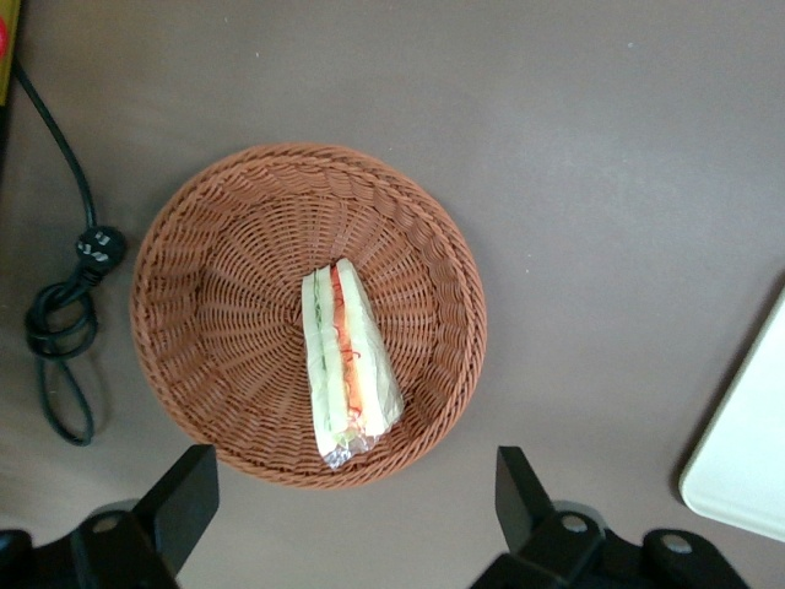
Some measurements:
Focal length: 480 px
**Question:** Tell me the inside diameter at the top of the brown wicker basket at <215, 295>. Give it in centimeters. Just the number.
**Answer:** 27.3

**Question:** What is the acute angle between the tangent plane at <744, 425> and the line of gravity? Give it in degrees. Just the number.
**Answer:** 89

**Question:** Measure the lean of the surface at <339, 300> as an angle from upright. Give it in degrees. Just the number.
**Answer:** 45

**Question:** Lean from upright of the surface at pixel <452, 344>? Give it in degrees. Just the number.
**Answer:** 25

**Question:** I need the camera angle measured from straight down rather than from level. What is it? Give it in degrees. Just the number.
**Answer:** 13

